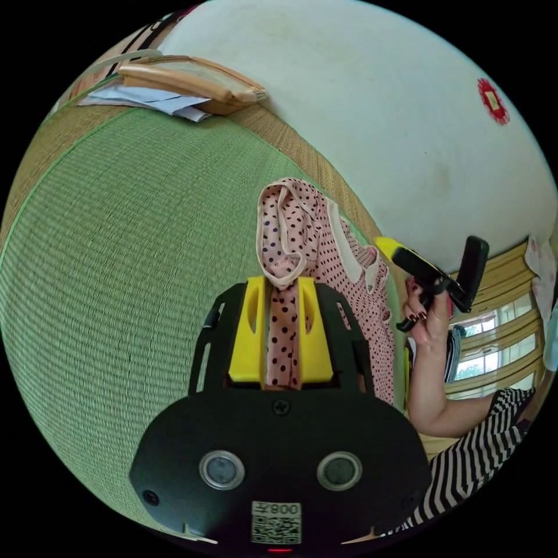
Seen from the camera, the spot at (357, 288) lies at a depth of 44.7cm.
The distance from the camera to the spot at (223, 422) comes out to 4.1cm.
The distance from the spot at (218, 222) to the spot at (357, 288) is 40.3cm.
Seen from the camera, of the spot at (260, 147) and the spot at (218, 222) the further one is the spot at (260, 147).
